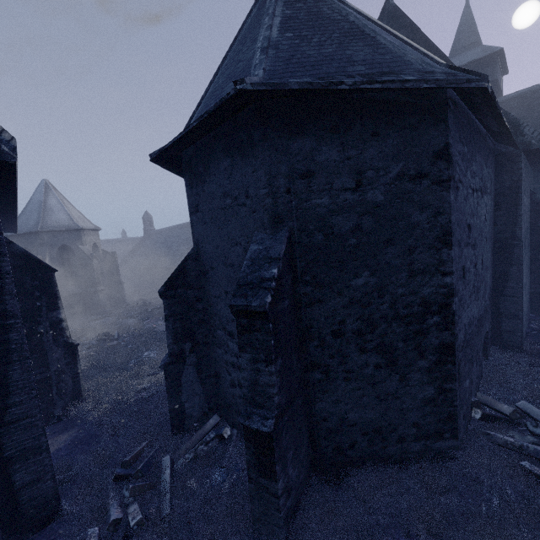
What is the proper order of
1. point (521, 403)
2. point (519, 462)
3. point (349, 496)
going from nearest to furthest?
point (349, 496)
point (519, 462)
point (521, 403)

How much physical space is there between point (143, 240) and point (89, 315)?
31511mm

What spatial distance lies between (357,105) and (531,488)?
726 cm

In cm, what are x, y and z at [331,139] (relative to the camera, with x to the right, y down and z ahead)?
(106, -226, 468)

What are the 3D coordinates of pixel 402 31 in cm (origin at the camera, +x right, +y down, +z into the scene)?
(502, -907, 1027)

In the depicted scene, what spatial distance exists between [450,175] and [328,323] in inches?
138

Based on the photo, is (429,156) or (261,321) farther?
(429,156)

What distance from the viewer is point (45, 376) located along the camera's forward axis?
835 centimetres

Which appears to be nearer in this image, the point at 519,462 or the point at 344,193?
the point at 344,193

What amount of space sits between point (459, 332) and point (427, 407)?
1.62 m

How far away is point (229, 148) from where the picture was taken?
209 inches

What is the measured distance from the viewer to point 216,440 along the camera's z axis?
6348 millimetres

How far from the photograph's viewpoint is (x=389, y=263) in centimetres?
497

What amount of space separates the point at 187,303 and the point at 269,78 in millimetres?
5046

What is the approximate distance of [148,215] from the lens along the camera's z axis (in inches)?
2108

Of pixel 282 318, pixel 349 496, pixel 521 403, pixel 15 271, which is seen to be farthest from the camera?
pixel 15 271

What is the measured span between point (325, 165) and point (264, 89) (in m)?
1.54

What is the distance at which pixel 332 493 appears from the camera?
16.3 feet

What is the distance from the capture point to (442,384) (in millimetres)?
5285

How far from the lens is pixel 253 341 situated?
4.23 metres

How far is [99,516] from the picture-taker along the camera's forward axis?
16.3ft

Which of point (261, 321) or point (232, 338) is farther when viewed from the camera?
point (232, 338)

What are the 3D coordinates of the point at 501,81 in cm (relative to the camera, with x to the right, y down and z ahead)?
(1653, -1346, 1927)
